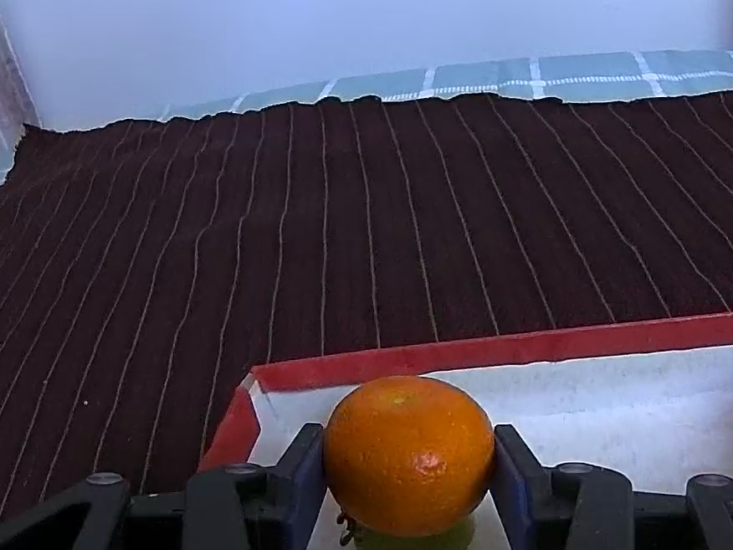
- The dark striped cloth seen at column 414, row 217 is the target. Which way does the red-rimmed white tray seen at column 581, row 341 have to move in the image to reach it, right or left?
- left
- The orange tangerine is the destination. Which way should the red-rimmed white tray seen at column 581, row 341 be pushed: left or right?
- left
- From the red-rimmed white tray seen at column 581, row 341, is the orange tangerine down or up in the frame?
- down
